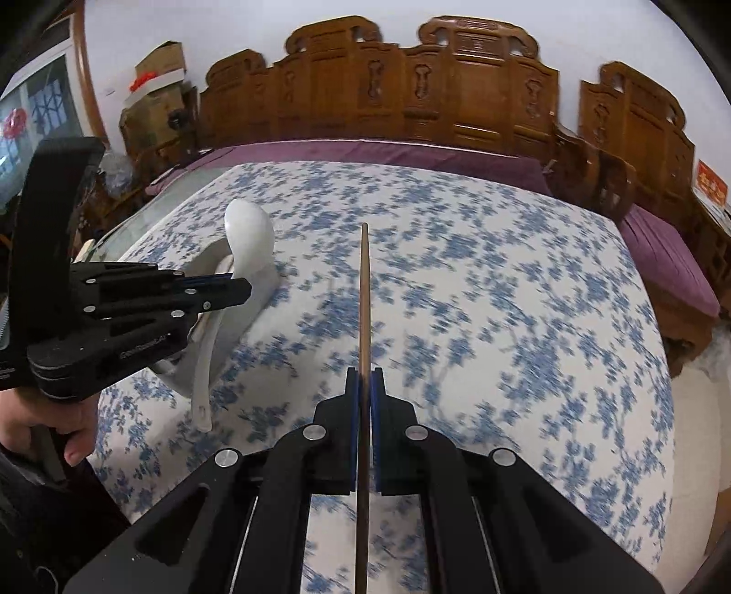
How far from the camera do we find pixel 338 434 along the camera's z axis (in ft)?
0.267

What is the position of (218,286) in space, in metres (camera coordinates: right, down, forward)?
(-0.090, -0.013, 0.158)

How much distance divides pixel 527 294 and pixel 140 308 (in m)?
0.386

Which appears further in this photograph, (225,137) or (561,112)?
(225,137)

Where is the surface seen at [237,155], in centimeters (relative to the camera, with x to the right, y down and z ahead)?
(-66.8, -81.1, 122.7)

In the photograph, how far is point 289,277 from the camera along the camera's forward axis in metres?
0.374

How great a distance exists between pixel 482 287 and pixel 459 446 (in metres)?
0.200

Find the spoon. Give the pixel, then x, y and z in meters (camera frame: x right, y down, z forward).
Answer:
(251, 242), at (-0.078, -0.045, 0.179)

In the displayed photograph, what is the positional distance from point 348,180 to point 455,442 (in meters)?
0.538

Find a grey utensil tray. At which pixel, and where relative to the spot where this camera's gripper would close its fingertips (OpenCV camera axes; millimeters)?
(242, 323), offset (-144, -19, 181)

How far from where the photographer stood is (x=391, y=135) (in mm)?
1093

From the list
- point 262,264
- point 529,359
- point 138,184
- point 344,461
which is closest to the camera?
point 344,461

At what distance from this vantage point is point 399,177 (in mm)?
556

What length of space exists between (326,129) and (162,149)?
111.9 cm

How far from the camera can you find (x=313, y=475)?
0.066 metres

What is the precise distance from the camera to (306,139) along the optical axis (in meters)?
1.254

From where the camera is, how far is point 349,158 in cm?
96.0

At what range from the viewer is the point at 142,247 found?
0.506 metres

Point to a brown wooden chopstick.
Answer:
[364,292]

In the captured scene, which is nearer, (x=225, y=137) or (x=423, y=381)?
(x=423, y=381)
